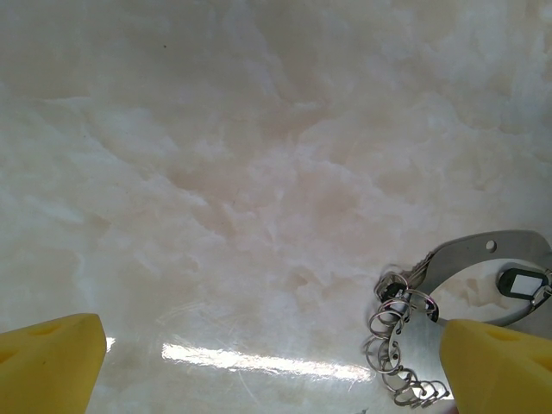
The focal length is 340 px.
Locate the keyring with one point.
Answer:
(470, 254)

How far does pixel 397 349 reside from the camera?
0.23 m

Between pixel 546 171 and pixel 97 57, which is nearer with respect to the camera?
pixel 97 57

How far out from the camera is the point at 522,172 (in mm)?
244

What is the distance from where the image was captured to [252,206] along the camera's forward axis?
203mm

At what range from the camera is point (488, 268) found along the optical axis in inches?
9.70

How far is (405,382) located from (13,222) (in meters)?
0.27

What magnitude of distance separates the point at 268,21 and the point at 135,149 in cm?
10.5

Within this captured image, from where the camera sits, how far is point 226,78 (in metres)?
0.19

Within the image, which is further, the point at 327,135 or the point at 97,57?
the point at 327,135

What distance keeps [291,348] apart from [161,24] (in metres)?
0.21

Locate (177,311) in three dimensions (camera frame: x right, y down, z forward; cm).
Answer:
(-5.5, 6.0, 19.9)

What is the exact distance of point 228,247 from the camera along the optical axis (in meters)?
0.20

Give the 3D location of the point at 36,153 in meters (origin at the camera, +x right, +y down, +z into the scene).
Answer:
(-0.122, -0.029, 0.175)

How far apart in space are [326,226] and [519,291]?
0.17m

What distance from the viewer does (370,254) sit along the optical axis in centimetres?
22.4

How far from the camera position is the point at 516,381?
6.7 cm

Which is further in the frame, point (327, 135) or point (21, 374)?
point (327, 135)
